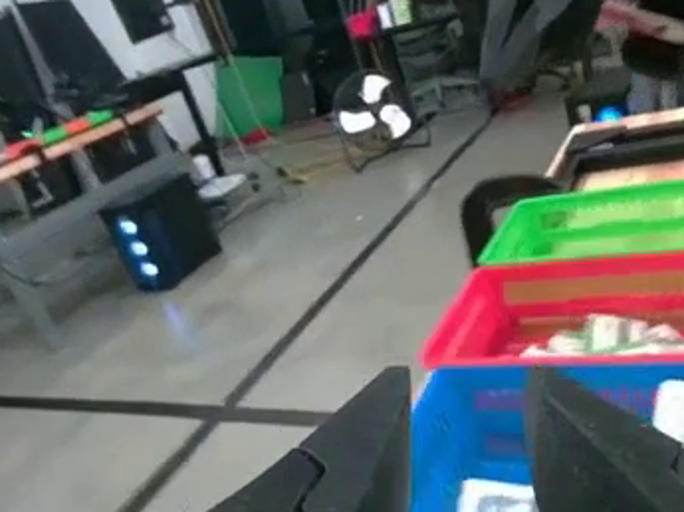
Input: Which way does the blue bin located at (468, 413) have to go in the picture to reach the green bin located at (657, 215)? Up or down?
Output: Up.
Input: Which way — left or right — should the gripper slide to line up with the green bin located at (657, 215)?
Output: Right.
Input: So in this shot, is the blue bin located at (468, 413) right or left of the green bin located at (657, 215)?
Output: Left.
